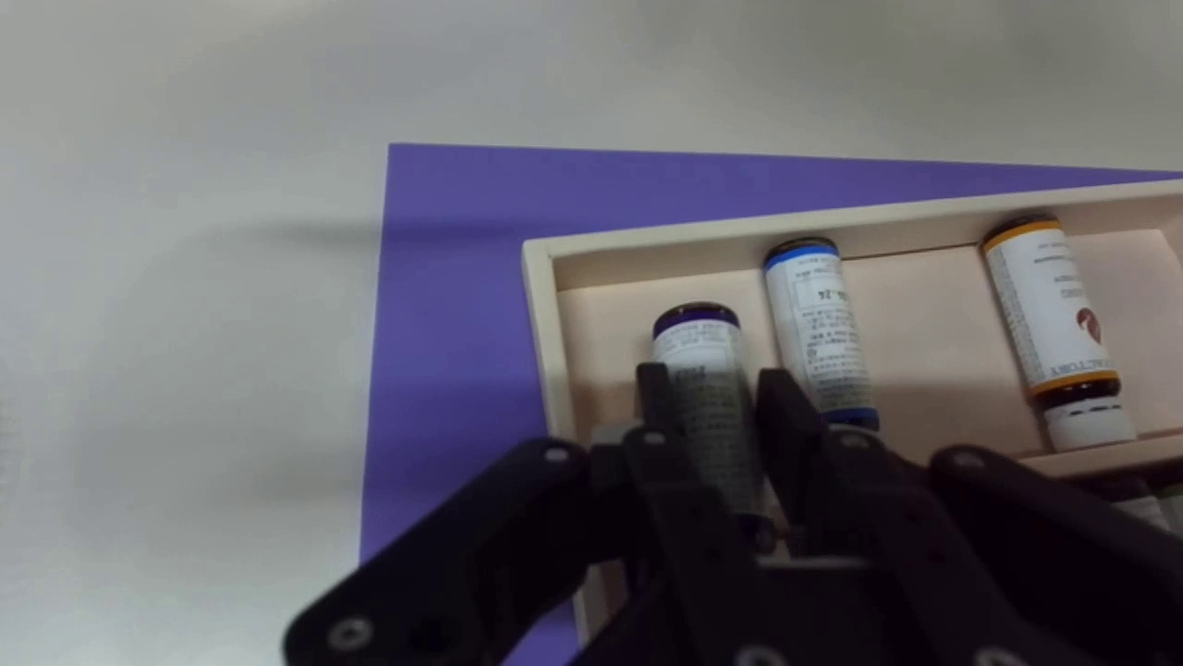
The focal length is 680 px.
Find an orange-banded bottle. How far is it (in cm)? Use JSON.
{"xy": [1054, 310], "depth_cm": 21.8}
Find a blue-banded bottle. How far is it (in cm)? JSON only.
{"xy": [818, 325], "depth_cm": 20.3}
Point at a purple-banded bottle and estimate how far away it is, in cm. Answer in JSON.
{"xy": [707, 408], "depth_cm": 17.1}
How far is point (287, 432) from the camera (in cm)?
19.7
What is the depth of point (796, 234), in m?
0.214
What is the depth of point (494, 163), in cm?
24.2
